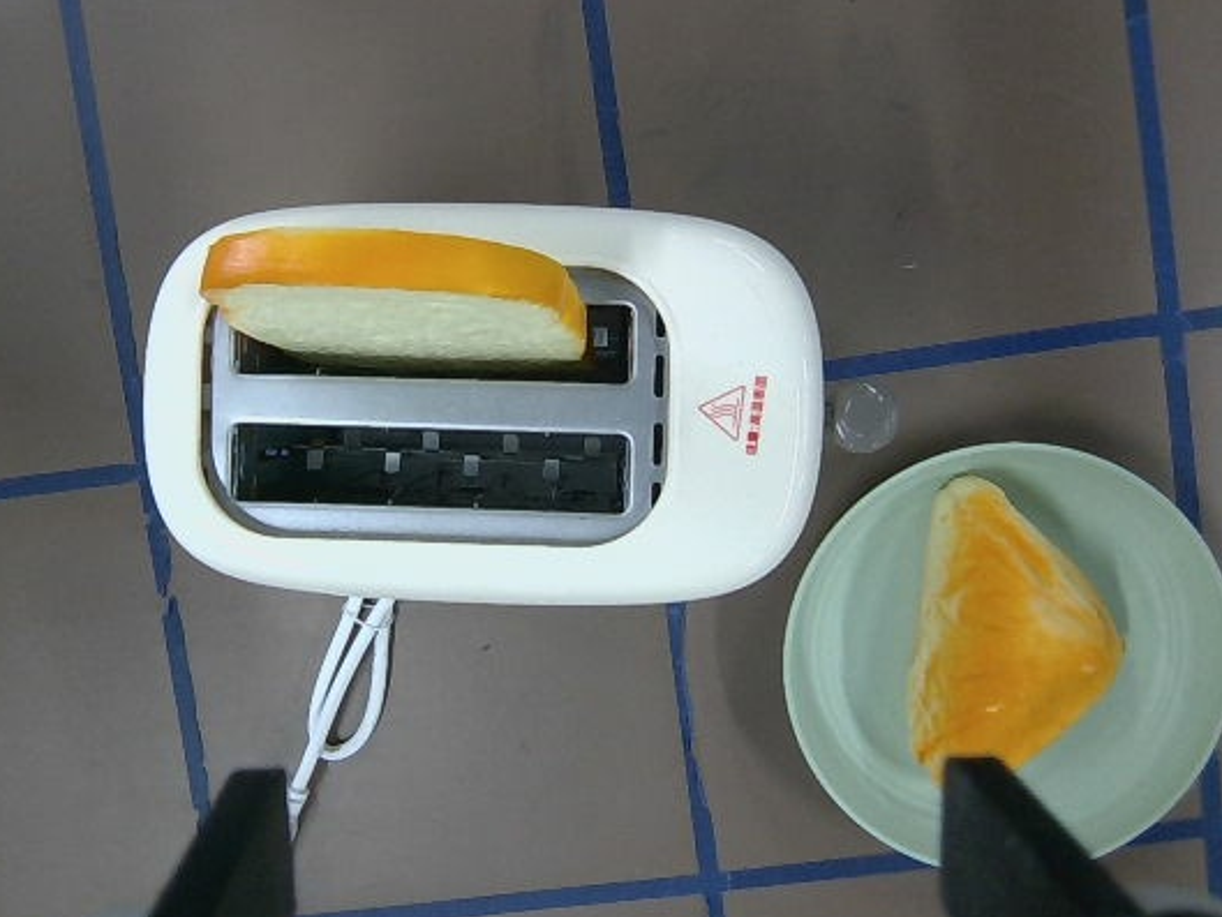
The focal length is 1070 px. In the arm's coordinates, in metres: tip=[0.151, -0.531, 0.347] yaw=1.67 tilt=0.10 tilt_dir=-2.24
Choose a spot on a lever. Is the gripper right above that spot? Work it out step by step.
Lever: pixel (862, 414)
Where the gripper would land: (609, 566)
Gap right in the picture: about 0.084 m
Gap up in the picture: about 0.047 m
Picture right, in the arm's axes = (cos(yaw), sin(yaw)) = (cos(1.67), sin(1.67)) = (-0.099, 0.995)
Picture up, in the arm's axes = (-sin(yaw), cos(yaw)) = (-0.995, -0.099)
Move = gap right * picture right + gap up * picture up = 0.084 * (-0.099, 0.995) + 0.047 * (-0.995, -0.099) = (-0.055, 0.079) m
New position = tip + move = (0.151, -0.531) + (-0.055, 0.079) = (0.096, -0.452) m
Distance to move = sqrt((-0.055)^2 + 0.079^2) = 0.096 m
Lined up (within 0.02 m)? 0.096 >= 0.02, so no
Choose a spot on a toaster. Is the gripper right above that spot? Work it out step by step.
Toaster: pixel (477, 564)
Where the gripper would land: (609, 566)
Gap right in the picture: about -0.042 m
Gap up in the picture: about 0.000 m
Picture right, in the arm's axes = (cos(yaw), sin(yaw)) = (cos(1.67), sin(1.67)) = (-0.099, 0.995)
Picture up, in the arm's axes = (-sin(yaw), cos(yaw)) = (-0.995, -0.099)
Move = gap right * picture right + gap up * picture up = -0.042 * (-0.099, 0.995) + 0.000 * (-0.995, -0.099) = (0.004, -0.042) m
New position = tip + move = (0.151, -0.531) + (0.004, -0.042) = (0.155, -0.573) m
Distance to move = sqrt(0.004^2 + (-0.042)^2) = 0.042 m
Lined up (within 0.02 m)? 0.042 >= 0.02, so no
